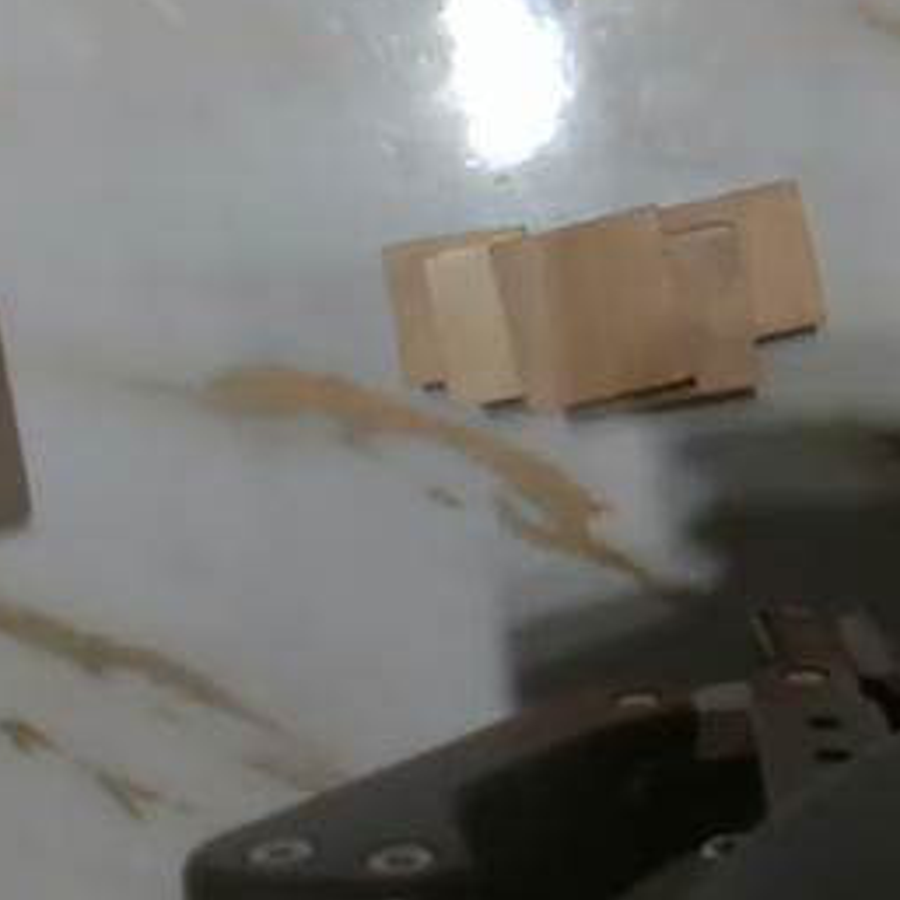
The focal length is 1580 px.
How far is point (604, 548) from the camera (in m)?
0.355
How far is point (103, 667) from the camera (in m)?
0.358
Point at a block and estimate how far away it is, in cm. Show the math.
Location: (758, 215)
Edge pixels: (729, 198), (761, 334)
Size in pixels = √((761 - 729)² + (334 - 198)²) = 140 px
True size ≈ 2.9 cm
Distance from the camera = focal length · true size / size in pixels = 1580 · 2.9 / 140 = 32.7 cm
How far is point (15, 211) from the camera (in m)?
0.355
